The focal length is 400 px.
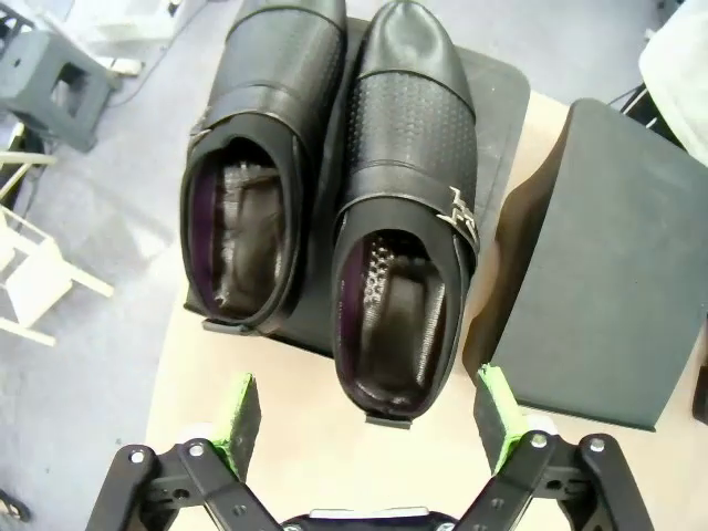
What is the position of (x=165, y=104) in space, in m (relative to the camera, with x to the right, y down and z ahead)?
(-0.677, -0.618, 1.172)

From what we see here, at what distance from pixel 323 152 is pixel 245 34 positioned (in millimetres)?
92

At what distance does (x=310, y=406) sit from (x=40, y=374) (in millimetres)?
1473

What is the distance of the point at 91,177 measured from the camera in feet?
3.82

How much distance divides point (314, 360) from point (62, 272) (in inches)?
43.56

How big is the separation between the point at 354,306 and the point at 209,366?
220 mm

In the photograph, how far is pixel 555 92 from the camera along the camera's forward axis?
116.8 cm

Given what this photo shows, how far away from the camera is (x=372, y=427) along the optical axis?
35.9 centimetres

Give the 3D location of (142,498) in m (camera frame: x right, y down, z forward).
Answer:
(-0.052, 0.052, 0.075)

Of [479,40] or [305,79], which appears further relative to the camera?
[479,40]

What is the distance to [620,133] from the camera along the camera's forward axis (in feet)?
0.82

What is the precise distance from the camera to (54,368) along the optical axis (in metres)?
1.17

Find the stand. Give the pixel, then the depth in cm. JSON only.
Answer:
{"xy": [499, 79], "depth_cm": 24.8}

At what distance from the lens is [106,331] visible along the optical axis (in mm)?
1168

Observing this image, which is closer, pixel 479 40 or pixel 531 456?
pixel 531 456

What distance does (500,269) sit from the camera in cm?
34.0

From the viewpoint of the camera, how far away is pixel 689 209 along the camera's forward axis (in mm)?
258

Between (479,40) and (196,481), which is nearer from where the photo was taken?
(196,481)
